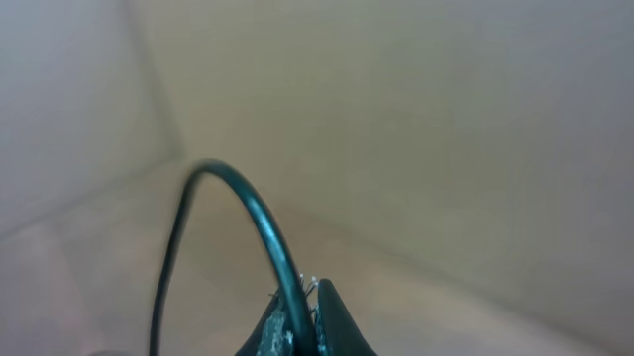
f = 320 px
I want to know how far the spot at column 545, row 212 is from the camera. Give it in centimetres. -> 32.4 cm
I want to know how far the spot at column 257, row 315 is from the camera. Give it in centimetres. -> 45.8 cm
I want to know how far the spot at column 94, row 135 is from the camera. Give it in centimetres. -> 86.1 cm
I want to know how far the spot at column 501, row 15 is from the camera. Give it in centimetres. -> 27.4 cm
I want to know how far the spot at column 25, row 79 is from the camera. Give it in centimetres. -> 73.4 cm
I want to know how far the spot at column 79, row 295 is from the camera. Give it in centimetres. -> 55.0 cm
